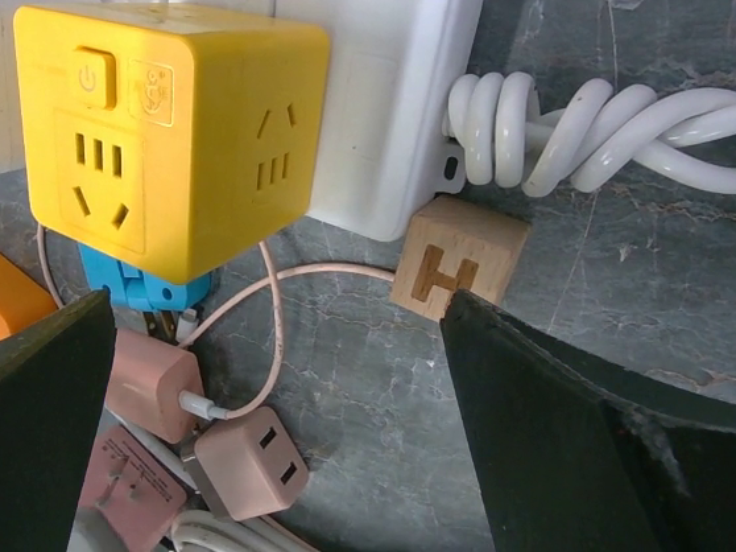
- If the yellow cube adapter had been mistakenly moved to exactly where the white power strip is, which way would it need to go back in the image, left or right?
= left
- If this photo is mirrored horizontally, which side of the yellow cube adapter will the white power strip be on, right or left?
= left
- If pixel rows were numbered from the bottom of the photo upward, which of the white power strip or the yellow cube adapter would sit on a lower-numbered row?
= the yellow cube adapter
